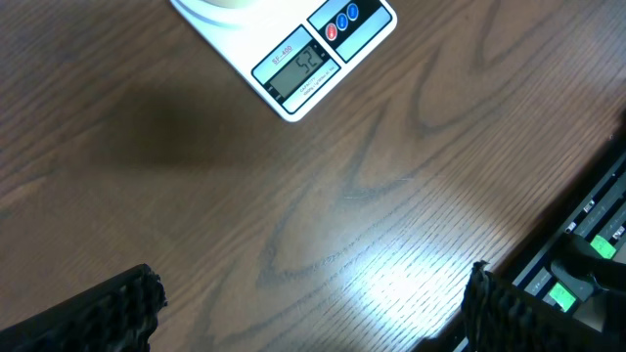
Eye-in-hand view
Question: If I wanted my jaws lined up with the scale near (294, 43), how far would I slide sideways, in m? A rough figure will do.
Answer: 0.02 m to the left

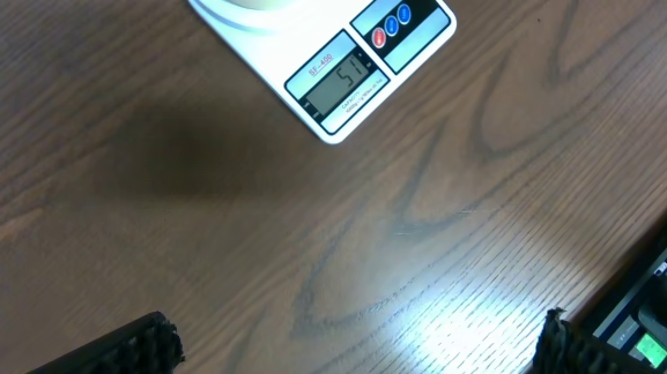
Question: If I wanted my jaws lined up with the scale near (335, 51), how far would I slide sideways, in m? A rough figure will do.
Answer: 0.02 m to the left

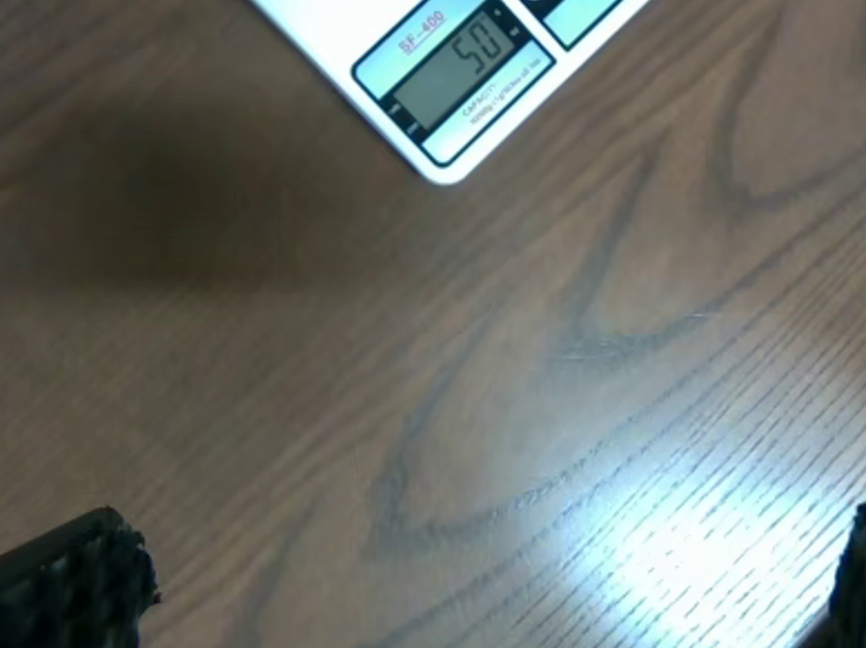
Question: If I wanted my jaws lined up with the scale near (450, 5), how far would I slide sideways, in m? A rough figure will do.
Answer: 0.02 m to the left

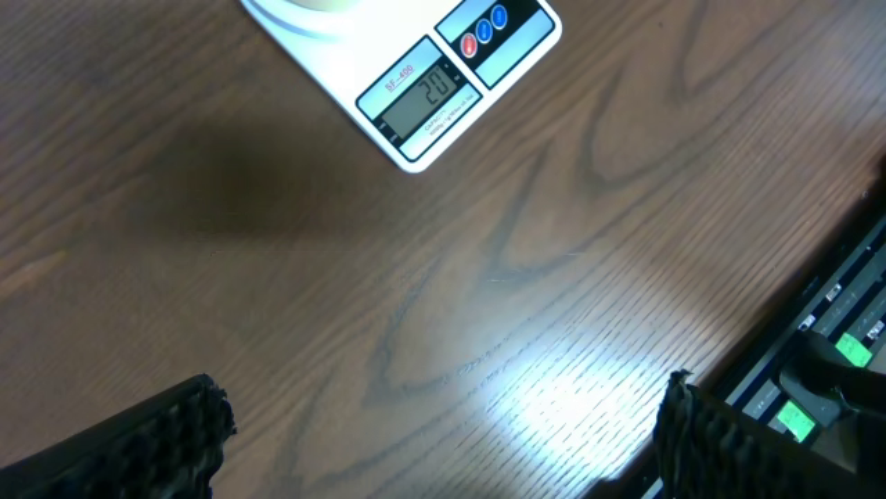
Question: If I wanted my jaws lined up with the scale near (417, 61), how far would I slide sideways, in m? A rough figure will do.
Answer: 0.02 m to the left

